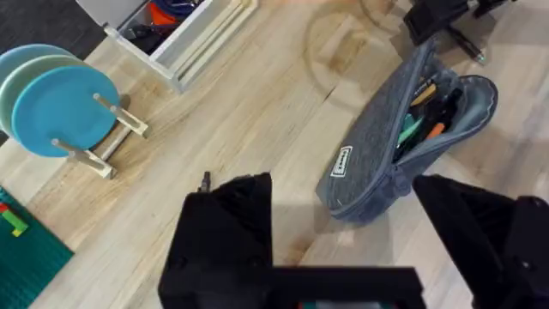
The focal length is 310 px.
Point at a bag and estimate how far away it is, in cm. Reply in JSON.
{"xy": [364, 180], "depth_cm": 30.7}
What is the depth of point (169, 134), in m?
0.41
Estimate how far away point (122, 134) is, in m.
0.41
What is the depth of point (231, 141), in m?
0.41
